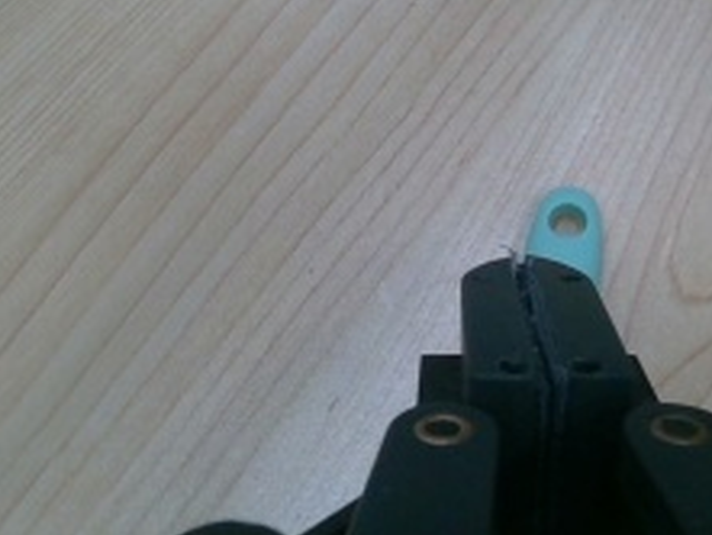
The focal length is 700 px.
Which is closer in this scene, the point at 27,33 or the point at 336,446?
the point at 336,446

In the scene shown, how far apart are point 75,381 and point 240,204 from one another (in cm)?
5.2

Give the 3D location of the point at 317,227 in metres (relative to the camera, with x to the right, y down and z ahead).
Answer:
(-0.008, -0.009, 0.157)

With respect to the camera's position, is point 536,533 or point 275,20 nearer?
point 536,533

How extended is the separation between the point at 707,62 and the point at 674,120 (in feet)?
0.055

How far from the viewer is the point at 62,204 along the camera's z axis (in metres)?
0.173

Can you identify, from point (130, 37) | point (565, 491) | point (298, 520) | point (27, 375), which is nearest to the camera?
point (565, 491)

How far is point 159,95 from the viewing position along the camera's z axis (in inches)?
6.99

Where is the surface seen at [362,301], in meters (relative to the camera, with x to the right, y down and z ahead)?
(0.002, 0.007, 0.150)

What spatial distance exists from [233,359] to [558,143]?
8.5 cm

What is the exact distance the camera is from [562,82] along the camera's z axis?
15.6 cm

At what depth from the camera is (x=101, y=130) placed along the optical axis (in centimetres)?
17.8

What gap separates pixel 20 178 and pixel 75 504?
0.258 ft

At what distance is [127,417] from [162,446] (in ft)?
0.034

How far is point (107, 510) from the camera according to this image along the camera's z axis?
0.147 meters

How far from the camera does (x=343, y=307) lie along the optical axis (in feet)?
0.493

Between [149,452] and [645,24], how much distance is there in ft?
0.477

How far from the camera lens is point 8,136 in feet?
0.600

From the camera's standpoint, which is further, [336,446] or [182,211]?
[182,211]

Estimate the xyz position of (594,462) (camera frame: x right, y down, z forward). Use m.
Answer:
(0.027, 0.022, 0.075)

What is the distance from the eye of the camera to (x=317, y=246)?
6.13 inches

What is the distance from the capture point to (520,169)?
0.151 m

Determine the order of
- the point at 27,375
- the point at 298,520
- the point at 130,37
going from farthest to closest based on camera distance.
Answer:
the point at 130,37 > the point at 27,375 > the point at 298,520
